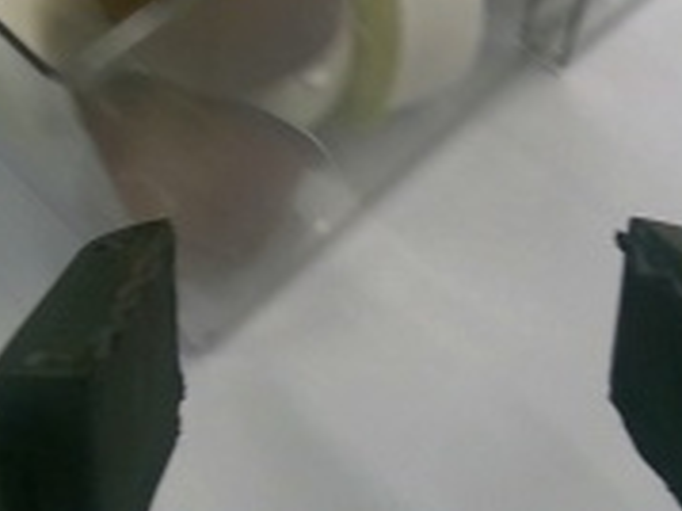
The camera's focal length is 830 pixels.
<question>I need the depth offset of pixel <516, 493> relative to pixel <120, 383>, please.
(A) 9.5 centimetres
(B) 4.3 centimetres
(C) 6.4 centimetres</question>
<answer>A</answer>
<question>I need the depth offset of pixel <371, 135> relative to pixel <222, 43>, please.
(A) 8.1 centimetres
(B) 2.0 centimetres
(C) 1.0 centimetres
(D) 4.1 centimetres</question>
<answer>A</answer>
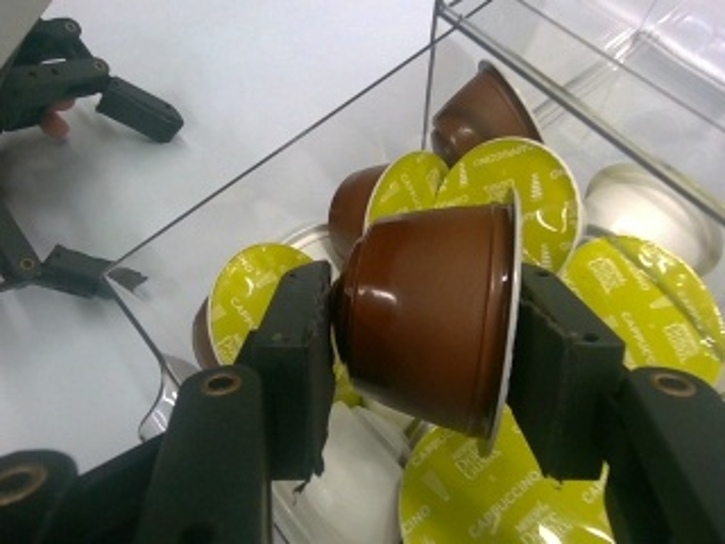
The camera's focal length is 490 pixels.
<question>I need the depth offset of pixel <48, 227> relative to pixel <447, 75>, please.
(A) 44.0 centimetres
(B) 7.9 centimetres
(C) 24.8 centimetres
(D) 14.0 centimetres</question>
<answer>B</answer>
